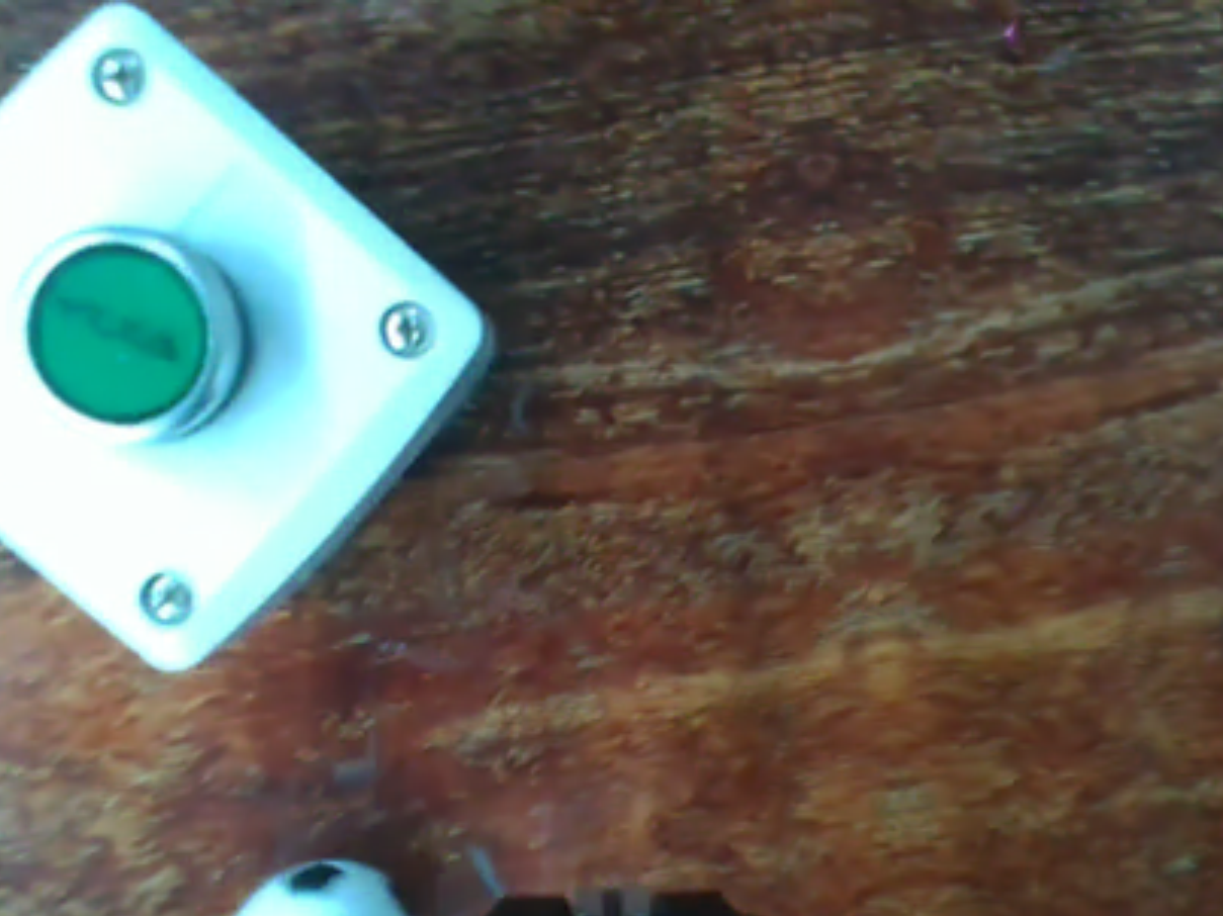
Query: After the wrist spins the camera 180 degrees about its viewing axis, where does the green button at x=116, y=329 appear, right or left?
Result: Right.
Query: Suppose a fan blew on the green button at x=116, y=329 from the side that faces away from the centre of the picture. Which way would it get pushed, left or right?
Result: Right.
